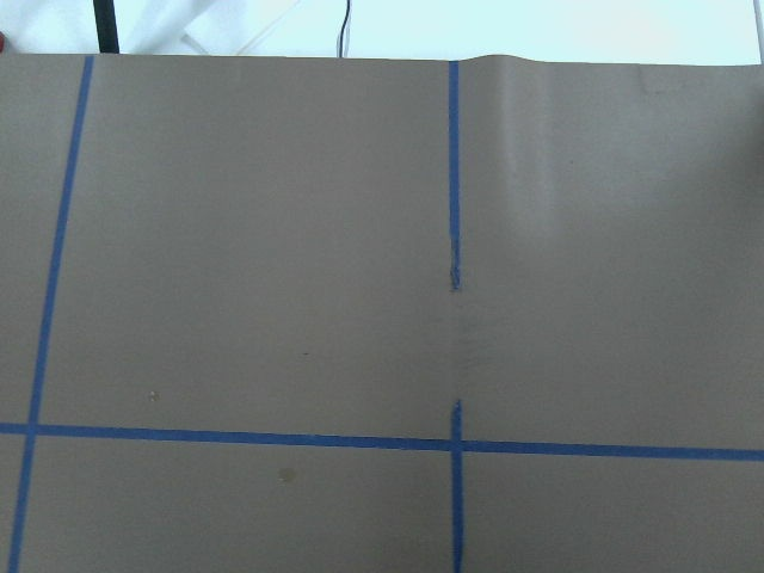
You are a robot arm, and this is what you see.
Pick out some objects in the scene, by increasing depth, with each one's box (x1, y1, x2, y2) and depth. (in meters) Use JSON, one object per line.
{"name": "blue tape strip", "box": [451, 401, 464, 573], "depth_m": 0.514}
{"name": "blue tape strip", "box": [0, 423, 27, 435], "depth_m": 0.525}
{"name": "blue tape strip", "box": [449, 61, 461, 291], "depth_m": 0.585}
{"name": "black pole", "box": [93, 0, 119, 54], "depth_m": 0.662}

